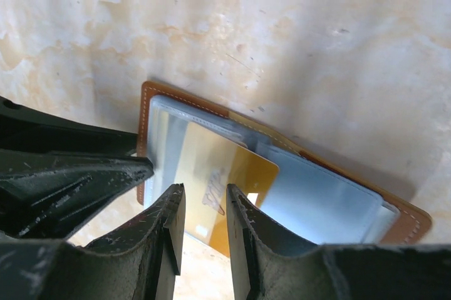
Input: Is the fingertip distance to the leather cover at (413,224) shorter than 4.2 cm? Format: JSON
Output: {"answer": false}
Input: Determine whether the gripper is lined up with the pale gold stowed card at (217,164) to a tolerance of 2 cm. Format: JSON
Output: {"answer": true}
